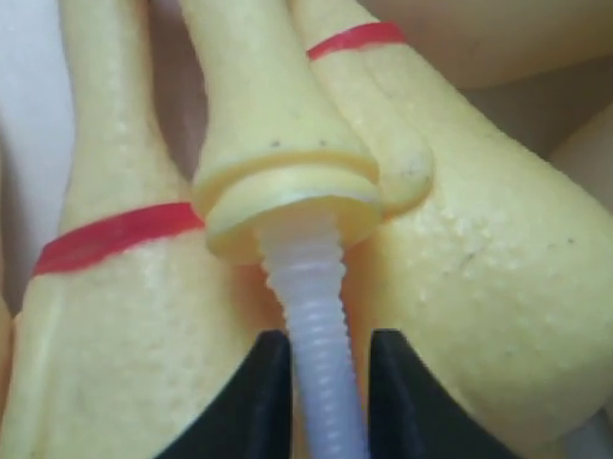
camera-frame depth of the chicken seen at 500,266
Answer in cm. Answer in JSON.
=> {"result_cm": 13.4}
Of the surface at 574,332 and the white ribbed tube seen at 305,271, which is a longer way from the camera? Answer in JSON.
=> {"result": "surface at 574,332"}
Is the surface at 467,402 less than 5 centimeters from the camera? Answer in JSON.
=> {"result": false}
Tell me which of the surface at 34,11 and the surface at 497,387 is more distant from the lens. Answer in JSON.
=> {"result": "surface at 34,11"}
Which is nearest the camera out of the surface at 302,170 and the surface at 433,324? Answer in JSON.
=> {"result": "surface at 302,170"}
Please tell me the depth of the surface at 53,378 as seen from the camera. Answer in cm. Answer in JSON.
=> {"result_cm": 12.8}
